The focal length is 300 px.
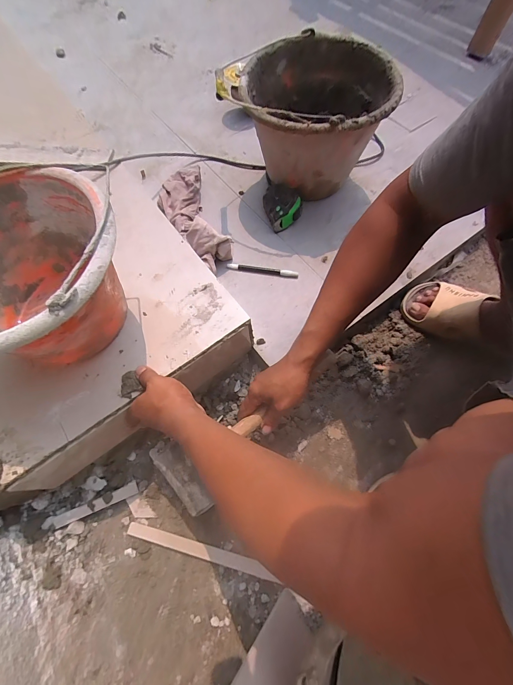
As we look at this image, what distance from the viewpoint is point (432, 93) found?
2.782 feet

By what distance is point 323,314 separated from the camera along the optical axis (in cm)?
40.1

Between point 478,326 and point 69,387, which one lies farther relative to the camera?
point 478,326

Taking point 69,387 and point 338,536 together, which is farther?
point 69,387

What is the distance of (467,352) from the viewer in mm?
572

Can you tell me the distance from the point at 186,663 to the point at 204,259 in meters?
0.637

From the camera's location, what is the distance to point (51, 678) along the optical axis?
375 mm

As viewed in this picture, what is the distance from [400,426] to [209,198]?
2.052 feet

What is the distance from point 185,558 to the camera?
1.583 feet

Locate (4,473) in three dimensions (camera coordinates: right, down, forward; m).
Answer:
(-0.319, 0.165, 0.381)

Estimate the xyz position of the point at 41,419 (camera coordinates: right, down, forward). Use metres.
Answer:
(-0.292, 0.104, 0.410)

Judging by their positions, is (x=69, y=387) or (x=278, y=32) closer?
(x=69, y=387)

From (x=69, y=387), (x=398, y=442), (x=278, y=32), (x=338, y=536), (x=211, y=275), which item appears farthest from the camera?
(x=278, y=32)

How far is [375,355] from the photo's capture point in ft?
1.939

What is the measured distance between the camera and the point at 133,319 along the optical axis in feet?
1.534

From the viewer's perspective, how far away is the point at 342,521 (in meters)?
0.172

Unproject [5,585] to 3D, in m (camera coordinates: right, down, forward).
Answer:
(-0.337, 0.327, 0.406)

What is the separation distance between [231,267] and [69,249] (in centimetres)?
28.1

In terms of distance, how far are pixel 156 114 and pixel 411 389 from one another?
3.068 feet

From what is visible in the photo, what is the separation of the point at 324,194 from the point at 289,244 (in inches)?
6.13

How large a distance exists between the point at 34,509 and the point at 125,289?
0.374 meters

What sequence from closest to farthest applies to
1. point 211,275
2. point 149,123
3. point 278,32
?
point 211,275
point 149,123
point 278,32

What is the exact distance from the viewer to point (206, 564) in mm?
481
